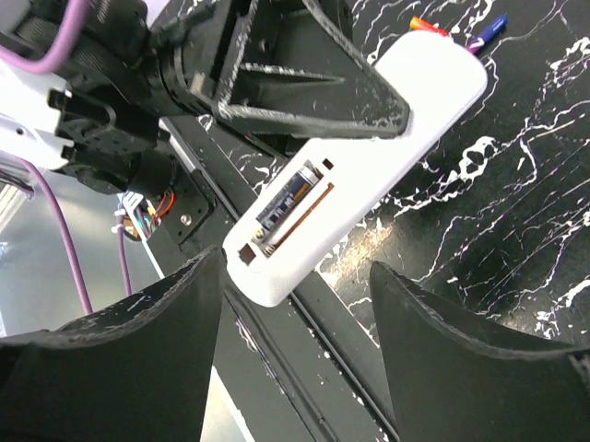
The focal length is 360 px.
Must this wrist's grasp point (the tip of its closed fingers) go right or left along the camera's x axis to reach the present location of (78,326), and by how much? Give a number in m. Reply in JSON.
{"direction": "left", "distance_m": 0.048}

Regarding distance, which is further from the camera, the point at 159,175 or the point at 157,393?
the point at 159,175

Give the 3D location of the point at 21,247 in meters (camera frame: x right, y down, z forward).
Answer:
(-0.502, 0.040, 0.647)

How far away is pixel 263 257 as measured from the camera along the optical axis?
0.546 ft

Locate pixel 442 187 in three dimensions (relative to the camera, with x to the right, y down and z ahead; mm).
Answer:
(132, -35, 331)

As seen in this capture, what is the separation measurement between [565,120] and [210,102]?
0.29m

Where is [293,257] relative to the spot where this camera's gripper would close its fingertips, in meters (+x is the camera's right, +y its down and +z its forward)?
(0.000, -0.005, 0.012)

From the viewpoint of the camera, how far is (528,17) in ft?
1.06

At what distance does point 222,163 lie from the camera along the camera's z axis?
0.46 meters

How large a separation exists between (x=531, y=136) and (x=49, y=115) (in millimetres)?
377

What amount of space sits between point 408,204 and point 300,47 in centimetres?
21.3

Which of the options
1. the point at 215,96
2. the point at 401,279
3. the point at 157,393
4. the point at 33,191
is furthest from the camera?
the point at 33,191

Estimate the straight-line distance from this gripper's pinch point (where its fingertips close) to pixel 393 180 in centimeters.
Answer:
5.6

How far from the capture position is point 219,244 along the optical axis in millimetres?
433

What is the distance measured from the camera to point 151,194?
469 millimetres

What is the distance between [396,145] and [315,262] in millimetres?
62

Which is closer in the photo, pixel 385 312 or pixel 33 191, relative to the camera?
pixel 385 312

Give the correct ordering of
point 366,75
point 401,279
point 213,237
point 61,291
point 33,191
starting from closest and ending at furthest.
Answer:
point 401,279 < point 366,75 < point 213,237 < point 61,291 < point 33,191

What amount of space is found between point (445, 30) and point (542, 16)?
81mm

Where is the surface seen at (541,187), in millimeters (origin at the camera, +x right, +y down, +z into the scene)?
(200, -31, 294)

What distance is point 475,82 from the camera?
13.8cm

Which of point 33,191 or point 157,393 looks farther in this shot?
point 33,191

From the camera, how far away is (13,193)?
694mm

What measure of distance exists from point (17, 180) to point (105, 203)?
0.25 m

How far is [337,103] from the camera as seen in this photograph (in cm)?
14.9

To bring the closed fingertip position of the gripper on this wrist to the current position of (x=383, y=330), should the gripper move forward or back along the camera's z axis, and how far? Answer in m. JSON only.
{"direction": "back", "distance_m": 0.022}

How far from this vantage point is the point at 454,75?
0.457ft
